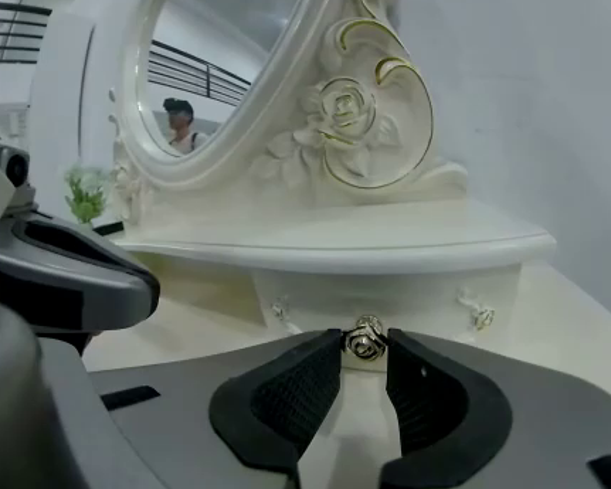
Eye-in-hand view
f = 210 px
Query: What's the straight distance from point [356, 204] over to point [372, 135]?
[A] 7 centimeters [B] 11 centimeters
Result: A
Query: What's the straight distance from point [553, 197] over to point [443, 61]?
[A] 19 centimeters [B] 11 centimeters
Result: A
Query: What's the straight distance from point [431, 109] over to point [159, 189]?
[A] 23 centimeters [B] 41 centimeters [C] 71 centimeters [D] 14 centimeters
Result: B
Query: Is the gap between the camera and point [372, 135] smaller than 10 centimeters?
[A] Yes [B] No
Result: B
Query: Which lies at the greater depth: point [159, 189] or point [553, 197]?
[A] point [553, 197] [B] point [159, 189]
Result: B
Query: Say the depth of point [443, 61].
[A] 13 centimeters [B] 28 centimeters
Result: A
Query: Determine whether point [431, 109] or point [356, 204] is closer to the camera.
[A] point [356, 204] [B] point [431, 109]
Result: B
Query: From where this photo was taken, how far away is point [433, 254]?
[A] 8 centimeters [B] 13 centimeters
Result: A
